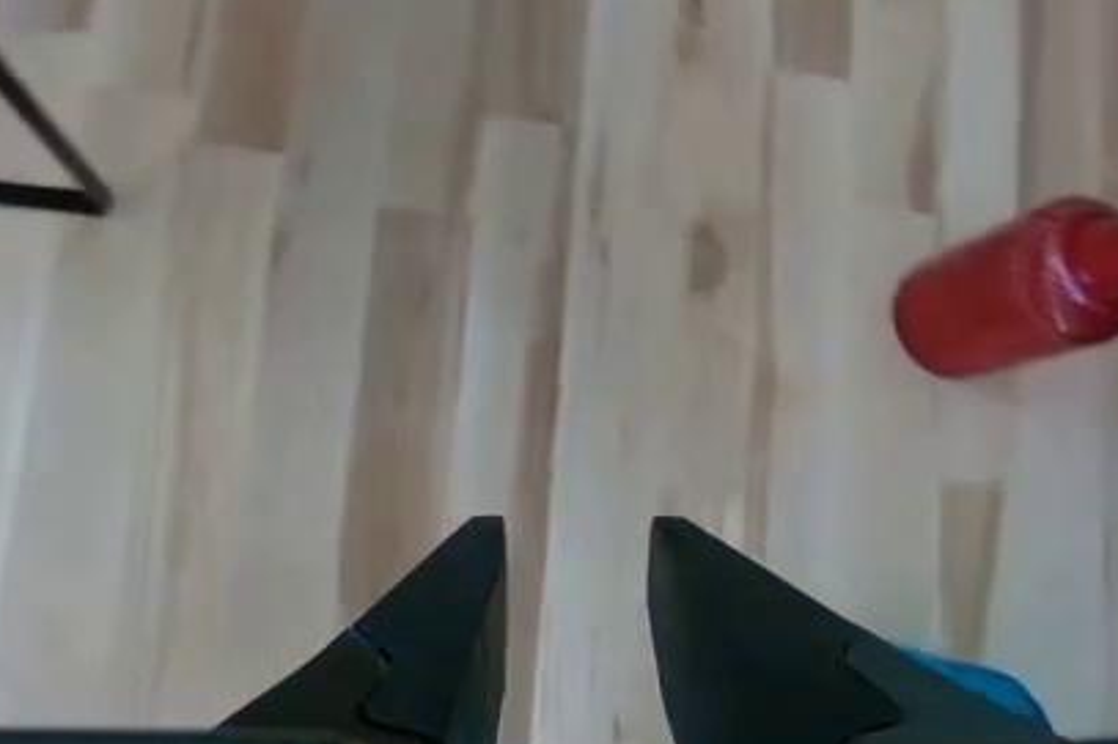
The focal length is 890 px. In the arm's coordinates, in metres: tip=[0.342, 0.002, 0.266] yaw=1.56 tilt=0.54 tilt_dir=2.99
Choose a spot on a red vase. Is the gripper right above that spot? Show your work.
Red vase: at (1031, 295)
Going straight down, the gripper lands at: (478, 563)
Offset right in the picture: about 0.202 m
Offset up in the picture: about 0.099 m
Picture right, in the arm's axes = (cos(yaw), sin(yaw)) = (cos(1.56), sin(1.56)) = (0.011, 1.000)
Picture up, in the arm's axes = (-sin(yaw), cos(yaw)) = (-1.000, 0.011)
Move = offset right * picture right + offset up * picture up = 0.202 * (0.011, 1.000) + 0.099 * (-1.000, 0.011) = (-0.097, 0.203) m
Target = tip + move = (0.342, 0.002) + (-0.097, 0.203) = (0.245, 0.205) m
Length of the move = sqrt((-0.097)^2 + 0.203^2) = 0.225 m
Lined up (within 0.02 m)? 0.225 >= 0.02, so no
